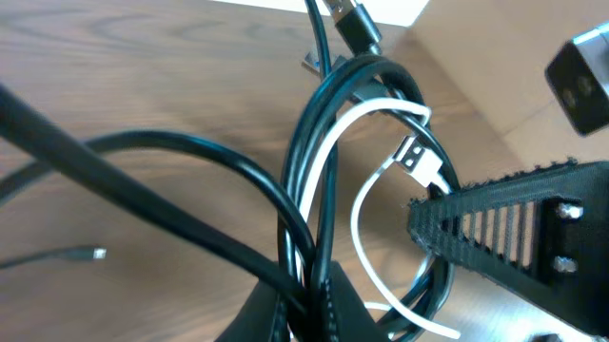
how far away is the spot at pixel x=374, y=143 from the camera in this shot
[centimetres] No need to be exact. 53 cm.
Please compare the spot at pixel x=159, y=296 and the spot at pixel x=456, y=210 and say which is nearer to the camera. The spot at pixel x=456, y=210.
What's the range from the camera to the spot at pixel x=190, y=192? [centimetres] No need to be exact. 34 cm.
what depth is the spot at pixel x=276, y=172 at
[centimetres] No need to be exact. 41 cm.
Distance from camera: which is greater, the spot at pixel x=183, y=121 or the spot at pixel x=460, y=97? The spot at pixel x=460, y=97.
